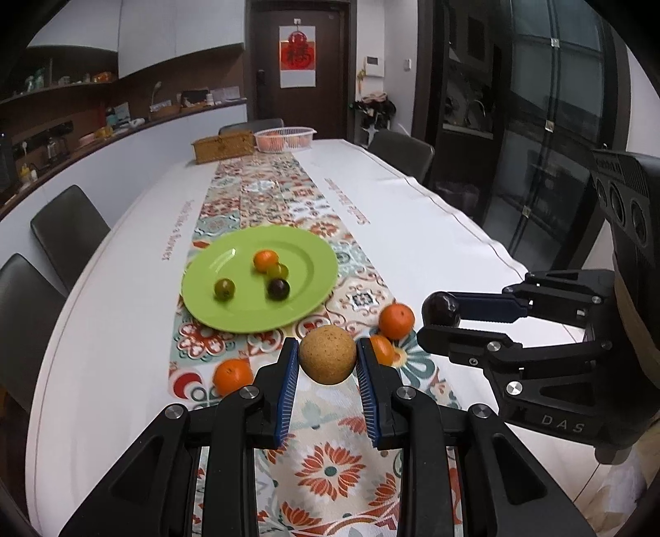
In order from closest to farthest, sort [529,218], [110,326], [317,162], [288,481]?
[288,481]
[110,326]
[317,162]
[529,218]

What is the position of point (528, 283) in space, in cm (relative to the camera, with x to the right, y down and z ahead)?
(13.8, 0.2, 13.3)

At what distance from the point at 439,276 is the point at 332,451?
28.6 centimetres

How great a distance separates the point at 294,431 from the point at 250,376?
0.067m

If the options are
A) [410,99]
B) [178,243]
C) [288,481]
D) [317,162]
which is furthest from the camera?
[410,99]

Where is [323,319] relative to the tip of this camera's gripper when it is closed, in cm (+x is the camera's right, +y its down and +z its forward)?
(-0.4, 1.1, 16.9)

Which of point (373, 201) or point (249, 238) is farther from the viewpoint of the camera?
point (373, 201)

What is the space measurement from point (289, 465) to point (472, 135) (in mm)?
2604

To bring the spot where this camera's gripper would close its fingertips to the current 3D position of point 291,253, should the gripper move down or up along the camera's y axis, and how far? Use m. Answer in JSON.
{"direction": "up", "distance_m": 0.077}

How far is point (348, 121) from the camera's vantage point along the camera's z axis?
2077 millimetres

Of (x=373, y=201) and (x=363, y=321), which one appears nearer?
(x=363, y=321)

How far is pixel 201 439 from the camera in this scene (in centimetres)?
6.0

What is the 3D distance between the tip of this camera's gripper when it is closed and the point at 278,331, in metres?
0.165

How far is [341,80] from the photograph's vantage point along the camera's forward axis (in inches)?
74.89

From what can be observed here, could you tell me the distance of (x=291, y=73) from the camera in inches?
68.77

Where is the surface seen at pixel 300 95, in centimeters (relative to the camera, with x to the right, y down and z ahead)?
(-25.5, -173.9, 191.8)

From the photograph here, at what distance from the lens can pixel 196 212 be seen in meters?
0.530

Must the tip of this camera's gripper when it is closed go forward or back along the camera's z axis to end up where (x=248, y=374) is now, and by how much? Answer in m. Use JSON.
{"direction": "forward", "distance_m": 0.089}

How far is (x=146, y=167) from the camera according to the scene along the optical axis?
1503 millimetres

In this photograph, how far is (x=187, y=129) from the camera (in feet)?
4.814

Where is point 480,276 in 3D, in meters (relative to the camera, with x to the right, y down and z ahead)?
(0.252, -0.007, 0.363)

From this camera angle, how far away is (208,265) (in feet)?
1.159

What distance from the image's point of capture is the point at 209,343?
0.269m

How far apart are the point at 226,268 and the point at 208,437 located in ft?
1.080

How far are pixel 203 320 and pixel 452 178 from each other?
7.971 feet

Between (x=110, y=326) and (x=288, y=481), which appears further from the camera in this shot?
(x=110, y=326)

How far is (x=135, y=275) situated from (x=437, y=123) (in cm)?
212.5
